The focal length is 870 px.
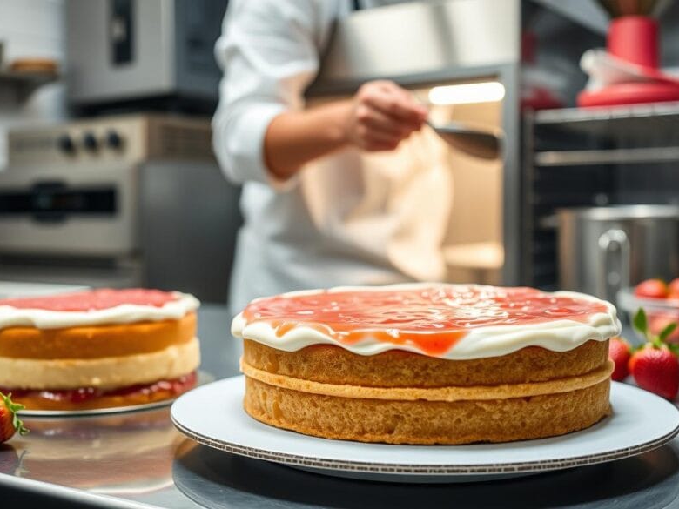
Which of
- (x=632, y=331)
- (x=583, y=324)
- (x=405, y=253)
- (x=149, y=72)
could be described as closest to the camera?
(x=583, y=324)

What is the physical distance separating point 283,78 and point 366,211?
39 cm

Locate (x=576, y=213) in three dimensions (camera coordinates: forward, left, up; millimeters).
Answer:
(1824, -493, 85)

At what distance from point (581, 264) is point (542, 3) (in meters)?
0.72

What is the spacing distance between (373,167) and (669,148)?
89cm

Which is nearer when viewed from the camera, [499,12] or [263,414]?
[263,414]

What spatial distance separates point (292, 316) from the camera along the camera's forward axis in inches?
28.2

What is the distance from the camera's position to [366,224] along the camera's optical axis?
2003 millimetres

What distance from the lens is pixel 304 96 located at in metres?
2.36

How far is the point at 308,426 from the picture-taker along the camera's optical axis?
65 cm

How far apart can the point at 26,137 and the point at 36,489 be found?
2.59 meters

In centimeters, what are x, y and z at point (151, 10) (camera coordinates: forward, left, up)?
(279, 61, 79)

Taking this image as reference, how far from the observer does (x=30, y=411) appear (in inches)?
31.6

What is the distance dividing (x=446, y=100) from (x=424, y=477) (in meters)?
1.71

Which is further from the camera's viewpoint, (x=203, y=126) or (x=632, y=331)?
(x=203, y=126)

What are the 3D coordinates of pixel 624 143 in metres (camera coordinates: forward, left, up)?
(2.49, -0.80, 0.31)

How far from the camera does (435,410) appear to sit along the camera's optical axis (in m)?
0.62

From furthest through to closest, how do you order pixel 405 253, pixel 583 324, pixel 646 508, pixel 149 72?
pixel 149 72
pixel 405 253
pixel 583 324
pixel 646 508

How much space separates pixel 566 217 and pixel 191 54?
1538mm

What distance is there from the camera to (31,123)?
3.20m

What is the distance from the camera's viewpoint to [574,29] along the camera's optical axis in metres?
2.42

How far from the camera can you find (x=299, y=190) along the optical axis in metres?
2.00

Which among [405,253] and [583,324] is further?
[405,253]
